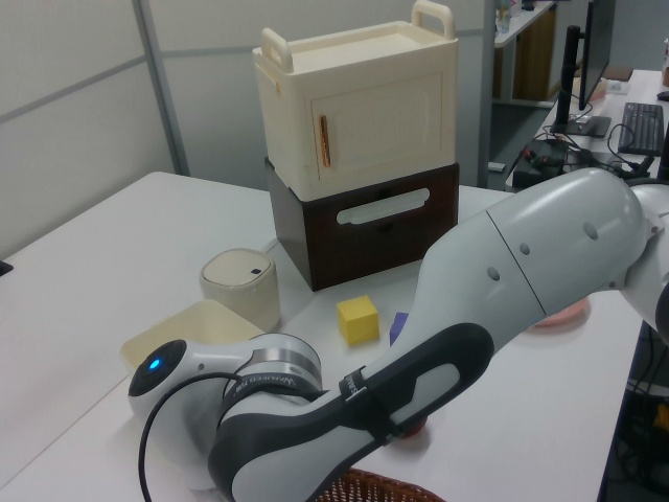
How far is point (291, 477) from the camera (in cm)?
50.7
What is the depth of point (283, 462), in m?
0.504
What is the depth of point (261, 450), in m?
0.504
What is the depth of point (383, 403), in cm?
50.4
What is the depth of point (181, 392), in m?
0.577
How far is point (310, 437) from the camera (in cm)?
50.6
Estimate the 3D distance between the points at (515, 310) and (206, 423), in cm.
29.9
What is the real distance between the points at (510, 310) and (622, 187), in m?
0.136
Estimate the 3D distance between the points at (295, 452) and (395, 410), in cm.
8.6
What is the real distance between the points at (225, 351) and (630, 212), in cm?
37.5
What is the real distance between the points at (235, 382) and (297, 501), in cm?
12.1
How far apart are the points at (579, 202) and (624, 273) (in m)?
0.097
